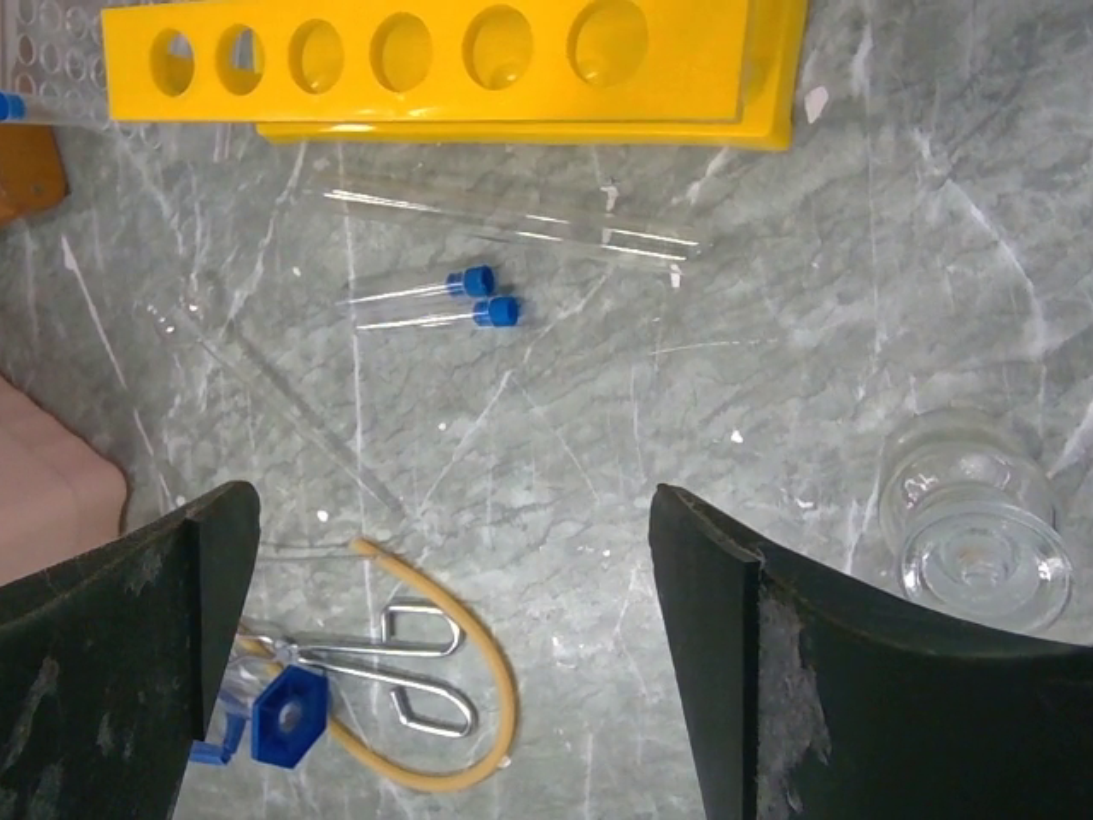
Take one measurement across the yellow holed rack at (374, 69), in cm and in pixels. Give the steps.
True span ≈ 24.4 cm
Edges: (108, 75), (793, 75)
Span in pixels = 793 - 108 = 685 px
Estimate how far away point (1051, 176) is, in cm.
22.8
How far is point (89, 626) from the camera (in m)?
0.085
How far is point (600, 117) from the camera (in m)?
0.198
